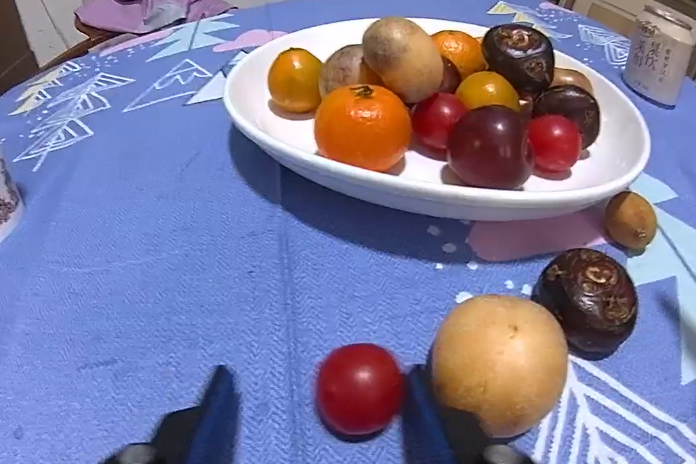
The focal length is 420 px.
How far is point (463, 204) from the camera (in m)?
0.142
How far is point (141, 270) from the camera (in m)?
0.178
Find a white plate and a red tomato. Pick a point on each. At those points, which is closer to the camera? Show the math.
White plate: at (615, 158), depth ≈ 18.0 cm
Red tomato: at (359, 378), depth ≈ 11.0 cm
Compare the depths: 11.0 < 18.0
Answer: red tomato
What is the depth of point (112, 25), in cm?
82.2
